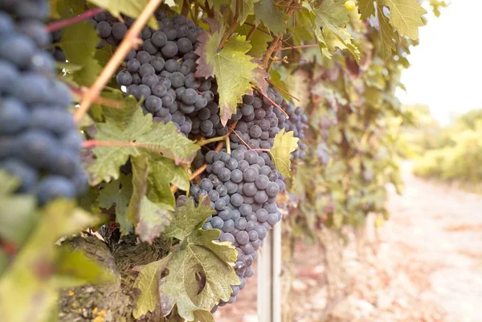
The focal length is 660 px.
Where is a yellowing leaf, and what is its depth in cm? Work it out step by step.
Location: (229, 70)
Edge pixels: (214, 33), (235, 112)
Size in pixels = sqrt((235 - 214)**2 + (112 - 33)**2) = 82 px
Physical size ~ 9.4 cm
Distance = focal length * physical size / size in pixels = 660 * 9.4 / 82 = 75.7 cm
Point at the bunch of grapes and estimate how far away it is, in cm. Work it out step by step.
Location: (241, 202)
Edge pixels: (234, 299), (238, 147)
Size in pixels = sqrt((238 - 234)**2 + (299 - 147)**2) = 152 px
Physical size ~ 18.0 cm
Distance = focal length * physical size / size in pixels = 660 * 18.0 / 152 = 78.2 cm
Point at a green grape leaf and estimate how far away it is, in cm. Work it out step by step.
Location: (135, 142)
Edge pixels: (93, 150), (198, 146)
Size in pixels = sqrt((198 - 93)**2 + (150 - 146)**2) = 105 px
Physical size ~ 10.5 cm
Distance = focal length * physical size / size in pixels = 660 * 10.5 / 105 = 66.0 cm
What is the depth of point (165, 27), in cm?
72.5
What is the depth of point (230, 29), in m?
0.791
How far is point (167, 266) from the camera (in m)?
0.735
